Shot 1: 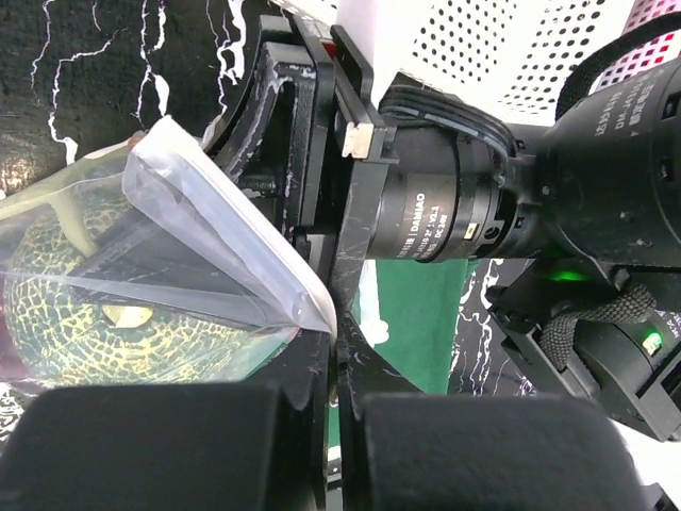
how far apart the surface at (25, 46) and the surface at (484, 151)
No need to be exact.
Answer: Estimated: 28cm.
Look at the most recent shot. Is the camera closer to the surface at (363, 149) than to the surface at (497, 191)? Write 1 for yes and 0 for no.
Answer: 1
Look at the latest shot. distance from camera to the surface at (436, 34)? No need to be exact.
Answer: About 37cm from the camera.
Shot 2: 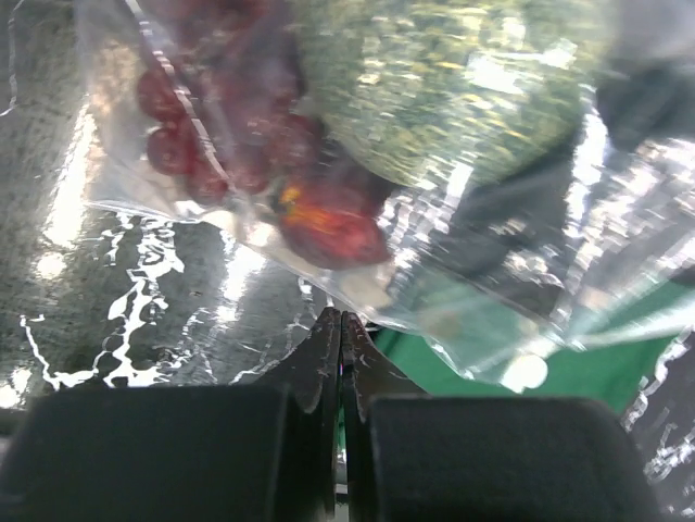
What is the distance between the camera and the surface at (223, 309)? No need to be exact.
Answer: Its depth is about 26cm.
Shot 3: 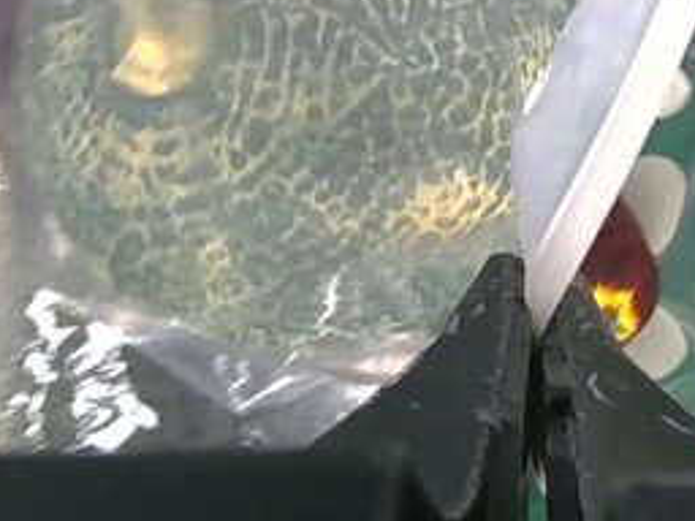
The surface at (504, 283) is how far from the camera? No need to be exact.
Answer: The camera is 14cm from the surface at (504, 283).
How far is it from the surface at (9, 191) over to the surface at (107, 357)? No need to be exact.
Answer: The distance is about 6cm.
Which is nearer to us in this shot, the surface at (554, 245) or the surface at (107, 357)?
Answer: Should be the surface at (554, 245).
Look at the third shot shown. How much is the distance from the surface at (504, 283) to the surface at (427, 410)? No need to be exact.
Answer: Around 4cm.
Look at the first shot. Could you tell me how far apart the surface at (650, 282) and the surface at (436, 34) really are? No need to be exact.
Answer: Roughly 31cm.
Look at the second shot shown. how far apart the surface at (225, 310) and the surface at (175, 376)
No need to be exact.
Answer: I'd say 6cm.
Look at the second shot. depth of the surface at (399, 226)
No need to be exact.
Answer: The depth is 18cm.
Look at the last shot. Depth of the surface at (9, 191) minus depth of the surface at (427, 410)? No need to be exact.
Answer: 26cm farther.
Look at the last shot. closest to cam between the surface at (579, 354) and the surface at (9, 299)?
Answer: Pretty sure it's the surface at (579, 354).
